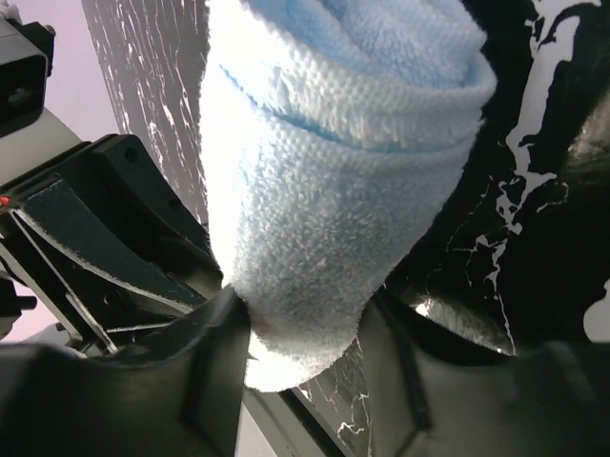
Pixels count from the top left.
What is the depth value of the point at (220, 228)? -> It's 0.105 metres away.
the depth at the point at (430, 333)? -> The depth is 0.086 metres.
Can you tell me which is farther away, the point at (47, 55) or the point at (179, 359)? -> The point at (47, 55), it's more distant.
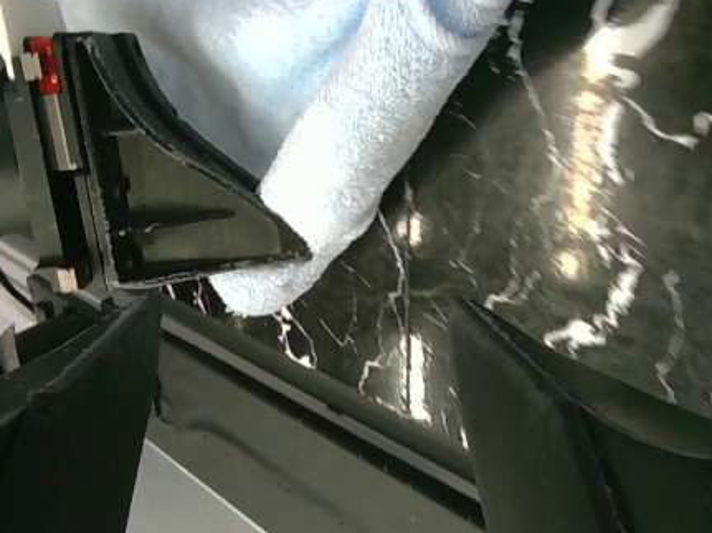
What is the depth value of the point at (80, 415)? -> It's 0.097 metres away.
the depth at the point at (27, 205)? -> The depth is 0.238 metres.
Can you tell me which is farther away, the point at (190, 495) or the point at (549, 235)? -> The point at (190, 495), it's more distant.
